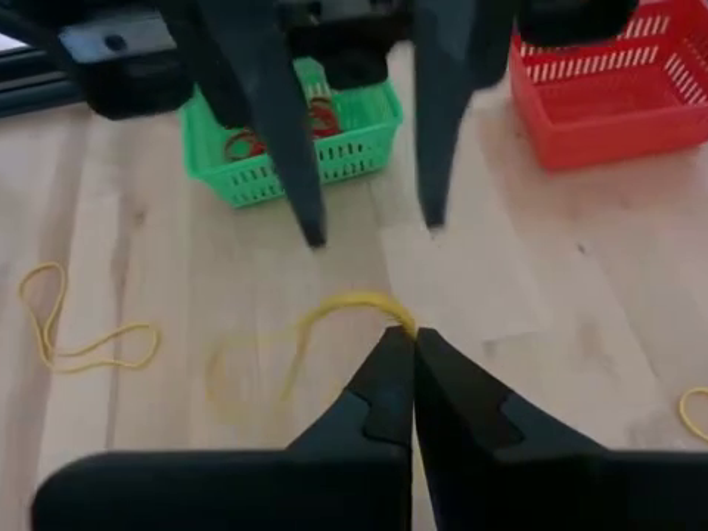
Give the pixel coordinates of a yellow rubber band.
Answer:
(319,311)

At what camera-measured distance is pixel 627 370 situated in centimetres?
27.8

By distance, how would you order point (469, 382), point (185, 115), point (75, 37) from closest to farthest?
1. point (469, 382)
2. point (75, 37)
3. point (185, 115)

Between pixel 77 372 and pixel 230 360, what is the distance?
0.104 metres

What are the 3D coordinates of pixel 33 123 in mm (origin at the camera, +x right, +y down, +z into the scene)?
(-297, -132, 449)

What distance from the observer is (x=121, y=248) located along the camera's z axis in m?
0.365

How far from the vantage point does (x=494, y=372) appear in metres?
0.287

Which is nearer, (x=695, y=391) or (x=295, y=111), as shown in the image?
(x=295, y=111)

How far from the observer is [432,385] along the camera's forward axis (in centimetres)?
8.2

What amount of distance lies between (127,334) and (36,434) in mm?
79

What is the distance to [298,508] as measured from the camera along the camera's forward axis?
1.41 inches

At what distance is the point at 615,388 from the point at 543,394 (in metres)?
0.042

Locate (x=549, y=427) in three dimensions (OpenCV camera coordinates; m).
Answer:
(0.027, 0.022, 0.064)

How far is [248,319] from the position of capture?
1.064ft

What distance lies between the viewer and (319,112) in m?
0.403

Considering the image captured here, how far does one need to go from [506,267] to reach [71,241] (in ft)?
1.072

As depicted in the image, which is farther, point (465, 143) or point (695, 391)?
point (465, 143)

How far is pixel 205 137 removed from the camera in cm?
35.9
